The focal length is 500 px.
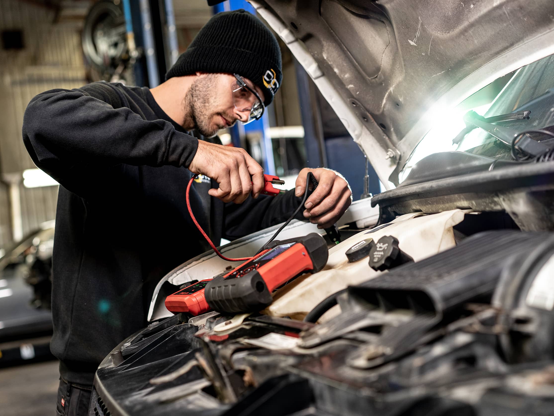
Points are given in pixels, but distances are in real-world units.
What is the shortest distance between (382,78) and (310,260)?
2.73 feet

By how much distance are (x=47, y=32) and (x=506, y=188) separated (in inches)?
469

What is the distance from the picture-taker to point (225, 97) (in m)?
1.79

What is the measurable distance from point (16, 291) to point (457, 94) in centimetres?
469

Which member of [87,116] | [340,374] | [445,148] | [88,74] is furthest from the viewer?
[88,74]

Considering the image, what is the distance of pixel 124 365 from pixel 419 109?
113 cm

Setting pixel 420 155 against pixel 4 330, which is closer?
pixel 420 155

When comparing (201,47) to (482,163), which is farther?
(201,47)

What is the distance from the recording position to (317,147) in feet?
12.0

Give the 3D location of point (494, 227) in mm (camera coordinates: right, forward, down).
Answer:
(468, 1083, 43)

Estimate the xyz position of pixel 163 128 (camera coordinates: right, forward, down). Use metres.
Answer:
(-0.28, 1.21, -0.19)

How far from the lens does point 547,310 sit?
55cm

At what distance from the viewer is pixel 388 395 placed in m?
0.50

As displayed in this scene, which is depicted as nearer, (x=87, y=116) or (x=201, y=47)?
(x=87, y=116)

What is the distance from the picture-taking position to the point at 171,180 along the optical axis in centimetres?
165

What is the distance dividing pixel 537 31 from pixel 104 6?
5.04 meters

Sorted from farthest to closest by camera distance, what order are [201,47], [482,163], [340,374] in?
[201,47] → [482,163] → [340,374]

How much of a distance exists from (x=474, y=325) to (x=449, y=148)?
1052 mm

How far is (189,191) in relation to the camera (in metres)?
1.72

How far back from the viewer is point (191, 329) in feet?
3.47

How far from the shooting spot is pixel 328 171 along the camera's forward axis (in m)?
1.49

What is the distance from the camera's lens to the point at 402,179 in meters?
1.65

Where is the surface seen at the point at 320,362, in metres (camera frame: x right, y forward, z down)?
(0.06, 0.64, 0.20)
